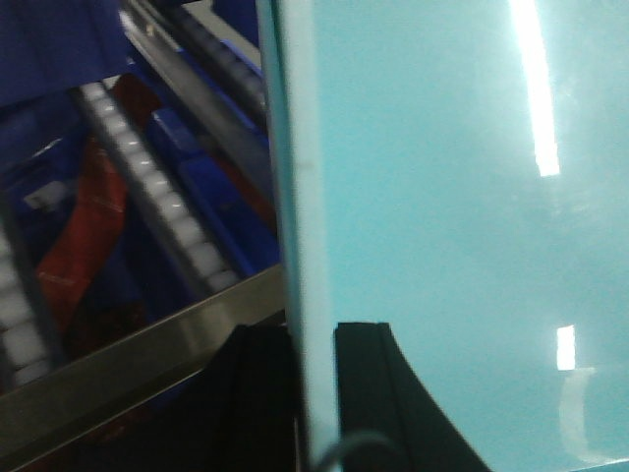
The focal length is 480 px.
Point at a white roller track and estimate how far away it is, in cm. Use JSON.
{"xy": [168, 206], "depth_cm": 49.9}
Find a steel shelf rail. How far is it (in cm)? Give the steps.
Position in the image: (129, 365)
Opposite edges: (125, 337), (153, 394)
Span in the image = √((153 − 125)² + (394 − 337)²) = 64 px
True span ≈ 5.1 cm
Depth = focal length × true span ÷ span in the image = 480 × 5.1 ÷ 64 = 38.2 cm
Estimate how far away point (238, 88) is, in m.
0.670
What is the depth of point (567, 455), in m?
0.188
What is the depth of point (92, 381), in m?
0.354
